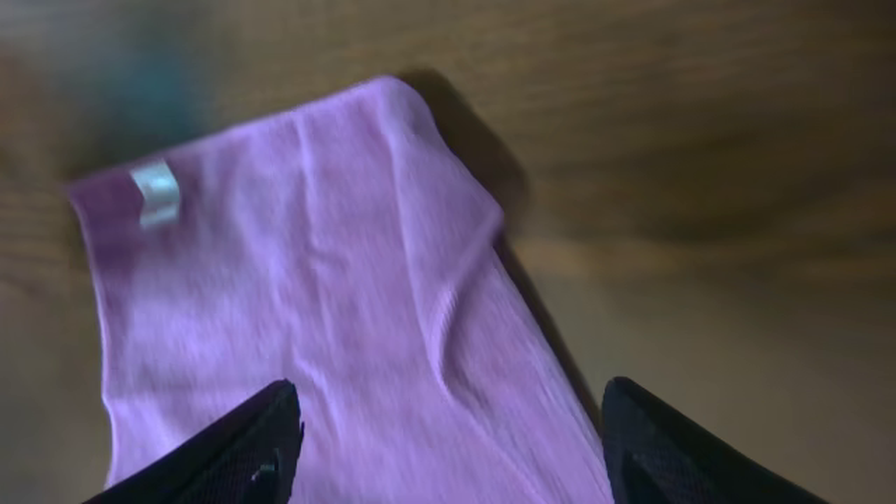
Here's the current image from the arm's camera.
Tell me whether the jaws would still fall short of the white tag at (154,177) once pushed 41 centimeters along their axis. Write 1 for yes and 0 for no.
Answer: 0
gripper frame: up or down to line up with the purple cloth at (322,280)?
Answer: down
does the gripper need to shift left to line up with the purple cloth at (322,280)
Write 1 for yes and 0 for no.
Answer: 1
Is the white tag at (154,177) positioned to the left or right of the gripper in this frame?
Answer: left
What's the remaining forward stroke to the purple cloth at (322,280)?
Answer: around 12.5 centimeters
